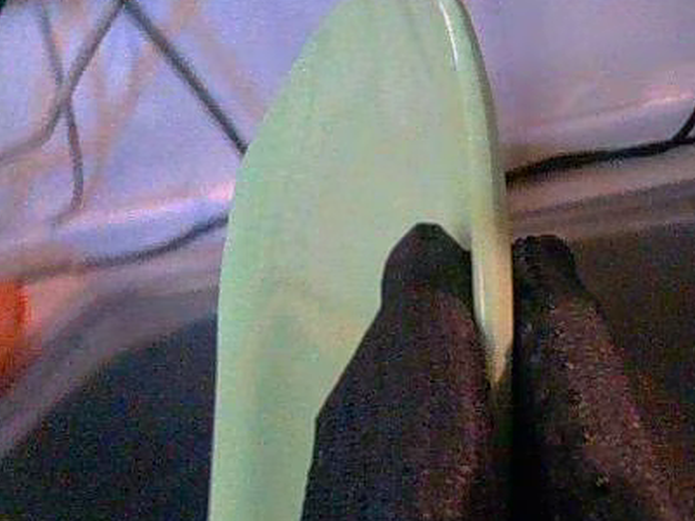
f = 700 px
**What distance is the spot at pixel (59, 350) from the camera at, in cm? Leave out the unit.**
44.4

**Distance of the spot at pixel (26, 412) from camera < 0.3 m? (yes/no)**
No.

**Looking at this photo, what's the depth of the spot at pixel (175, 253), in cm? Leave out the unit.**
52.2

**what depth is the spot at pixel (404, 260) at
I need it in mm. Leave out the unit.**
83

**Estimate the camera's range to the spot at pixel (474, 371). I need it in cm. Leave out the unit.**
6.8

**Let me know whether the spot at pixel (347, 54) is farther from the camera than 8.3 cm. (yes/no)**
Yes.

